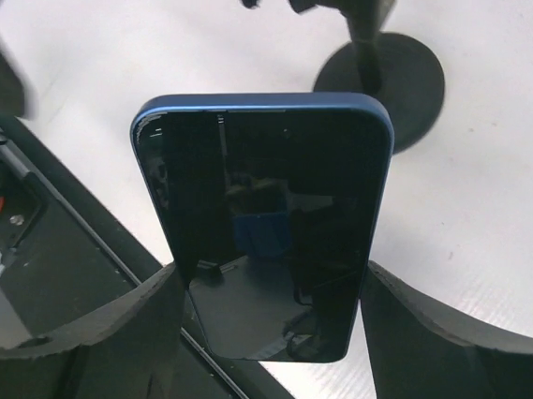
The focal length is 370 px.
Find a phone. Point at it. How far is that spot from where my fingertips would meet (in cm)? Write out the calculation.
Where the fingertips would meet: at (273, 270), depth: about 14.9 cm
Phone: at (266, 182), depth: about 10.8 cm
Forward = object depth - fingertip depth = 10.8 - 14.9 = -4.1 cm
Right of the fingertips: about -0.2 cm
Down from the fingertips: about -3.1 cm
Straight-line distance = sqrt(forward^2 + right^2 + down^2) = sqrt((-4.1)^2 + (-0.2)^2 + (-3.1)^2) = 5.1 cm
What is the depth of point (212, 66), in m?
0.393
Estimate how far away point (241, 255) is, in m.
0.131
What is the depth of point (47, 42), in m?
0.505
